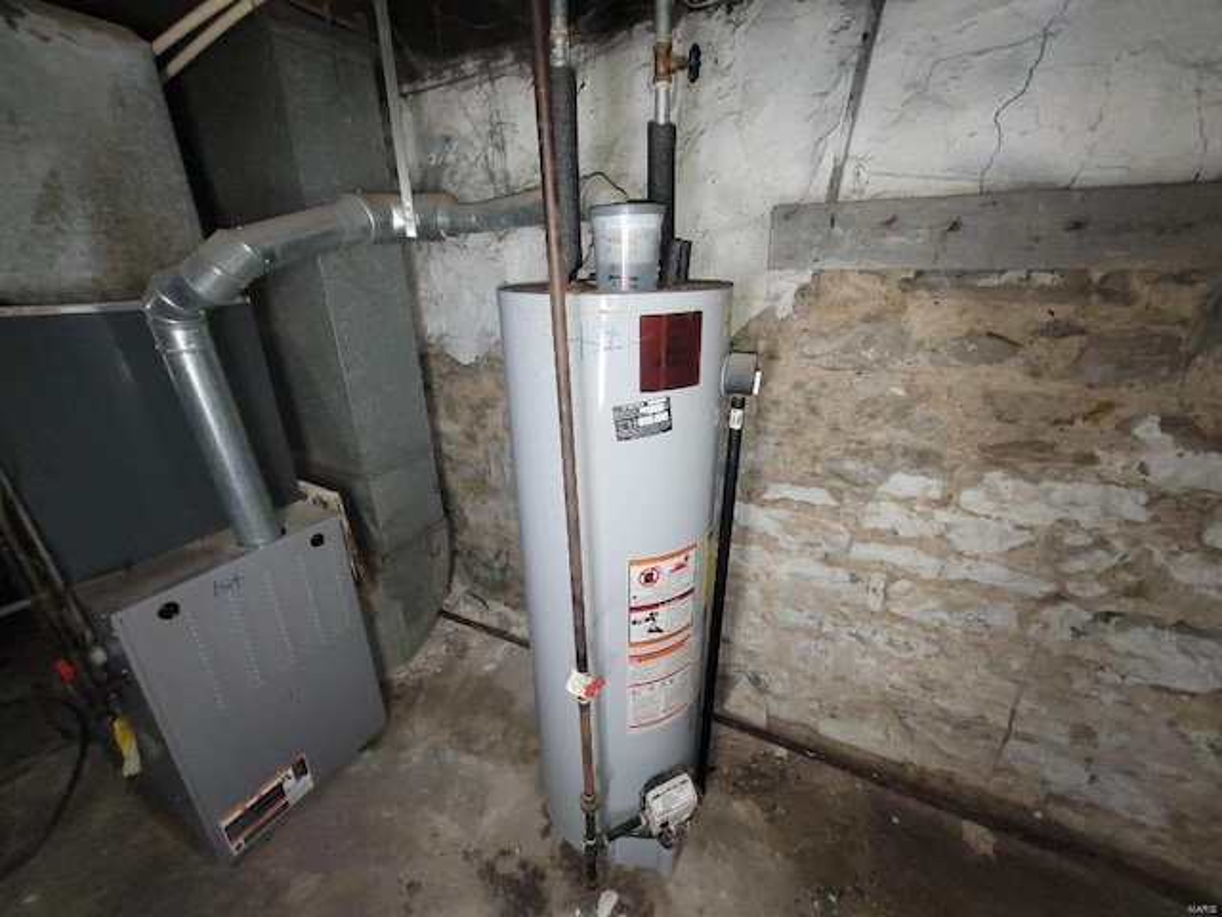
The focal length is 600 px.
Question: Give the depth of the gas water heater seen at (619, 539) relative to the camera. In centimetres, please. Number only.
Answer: 138.3

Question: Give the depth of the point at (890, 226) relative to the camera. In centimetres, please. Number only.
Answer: 146.6

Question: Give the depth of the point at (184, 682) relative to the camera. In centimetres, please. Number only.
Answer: 160.2

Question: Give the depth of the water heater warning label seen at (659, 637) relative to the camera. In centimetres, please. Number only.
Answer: 150.2

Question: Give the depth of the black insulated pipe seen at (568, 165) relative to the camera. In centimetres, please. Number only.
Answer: 140.5

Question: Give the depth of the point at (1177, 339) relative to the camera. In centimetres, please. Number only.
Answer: 132.8

